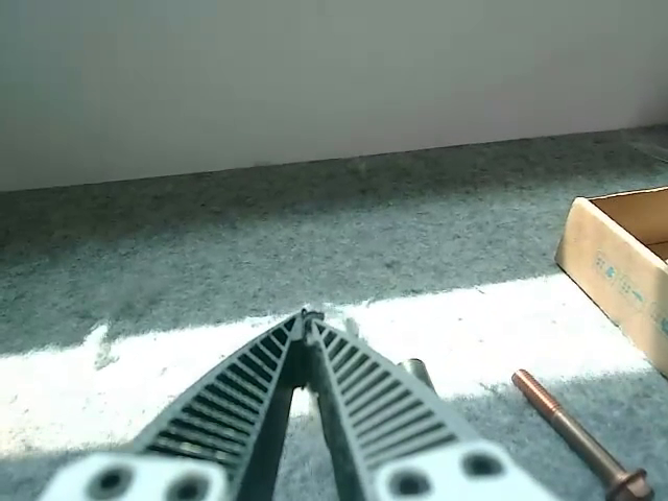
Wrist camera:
(1) Camera-wise, point (102, 229) or point (454, 164), which is closer?
Solution: point (102, 229)
(2) Please tell me the depth of point (81, 106) as seen from the camera. Report lengths in mm.
Solution: 396
(3) Could you estimate how far point (179, 65) is from the camera (mm)?
Solution: 390
(4) From where this photo was taken, how far away is point (193, 103) (mm)?
Solution: 411
(5) Distance, point (102, 229) to point (454, 164) (mm)?
Solution: 312
